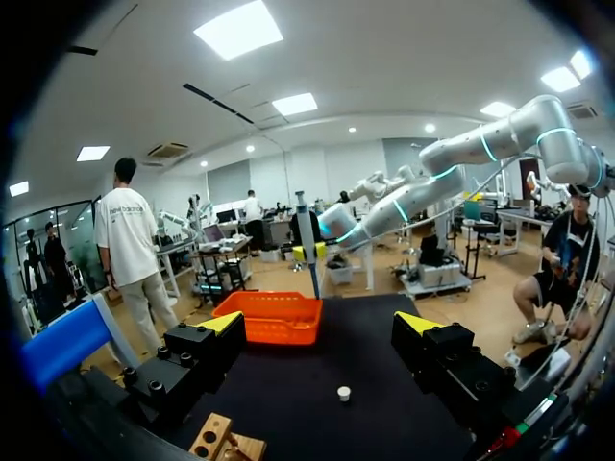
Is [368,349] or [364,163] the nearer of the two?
[368,349]

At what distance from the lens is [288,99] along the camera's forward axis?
2.385 m

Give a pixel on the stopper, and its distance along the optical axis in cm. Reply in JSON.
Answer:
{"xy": [343, 392], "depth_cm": 28.7}

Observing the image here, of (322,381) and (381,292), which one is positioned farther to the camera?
(381,292)

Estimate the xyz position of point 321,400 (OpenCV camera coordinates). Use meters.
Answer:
(0.008, 0.301, 0.295)

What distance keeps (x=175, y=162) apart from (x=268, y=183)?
2649 mm

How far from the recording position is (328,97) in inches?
100.62

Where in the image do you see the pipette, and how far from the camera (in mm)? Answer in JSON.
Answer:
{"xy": [306, 235], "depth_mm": 403}

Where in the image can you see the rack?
(226, 443)

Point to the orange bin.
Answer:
[274, 320]

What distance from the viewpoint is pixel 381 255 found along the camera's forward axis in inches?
139.27

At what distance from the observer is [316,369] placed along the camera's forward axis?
0.382m

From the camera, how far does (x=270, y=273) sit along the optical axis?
326.3 centimetres

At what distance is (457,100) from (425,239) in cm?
264.3

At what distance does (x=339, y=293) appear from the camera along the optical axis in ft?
7.609

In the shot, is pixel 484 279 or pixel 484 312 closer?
pixel 484 312

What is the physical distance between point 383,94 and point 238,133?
2752mm

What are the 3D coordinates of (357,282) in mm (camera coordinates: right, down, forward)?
(519, 541, 2520)

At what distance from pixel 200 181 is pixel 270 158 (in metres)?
2.434

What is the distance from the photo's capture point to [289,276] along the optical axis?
10.141 ft

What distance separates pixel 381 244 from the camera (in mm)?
4227
